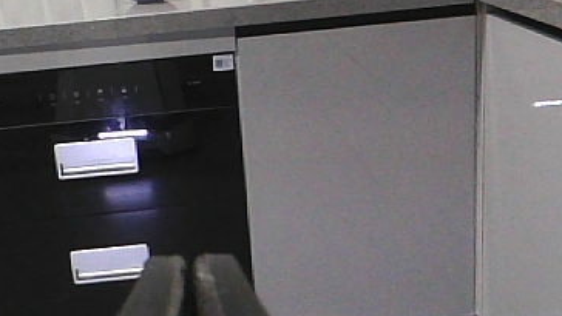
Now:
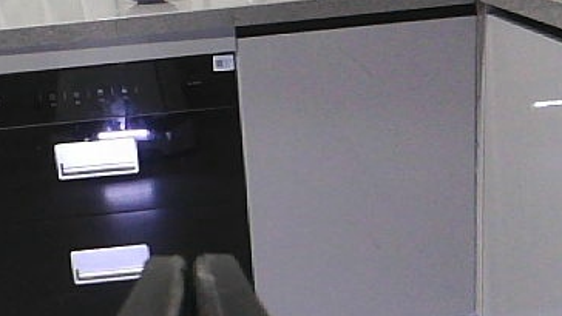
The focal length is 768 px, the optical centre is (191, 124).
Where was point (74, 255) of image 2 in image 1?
[74, 254]
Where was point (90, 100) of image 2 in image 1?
[89, 100]
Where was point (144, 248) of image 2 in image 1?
[143, 248]
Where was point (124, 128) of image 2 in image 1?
[123, 128]
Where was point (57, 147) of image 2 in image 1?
[57, 146]
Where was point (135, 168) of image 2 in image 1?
[134, 168]
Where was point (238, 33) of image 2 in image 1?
[238, 32]
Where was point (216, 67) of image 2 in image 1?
[216, 66]
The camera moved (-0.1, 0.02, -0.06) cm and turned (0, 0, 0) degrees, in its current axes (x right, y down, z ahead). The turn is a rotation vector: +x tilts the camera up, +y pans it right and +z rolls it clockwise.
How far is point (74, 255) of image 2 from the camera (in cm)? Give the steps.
In image 1: (74, 254)
Lens distortion: small
Without the rotation = (74, 254) rotated by (0, 0, 0) degrees = (74, 254)
Disparity in y = 254 - 255 = -1 px, too small to triangulate
Depth by eye ≈ 156.0 cm
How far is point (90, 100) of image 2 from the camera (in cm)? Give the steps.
In image 1: (89, 100)
Lens distortion: small
Without the rotation = (89, 100) rotated by (0, 0, 0) degrees = (89, 100)
Disparity in x = 89 - 90 = -1 px, too small to triangulate
Depth by eye ≈ 144.4 cm
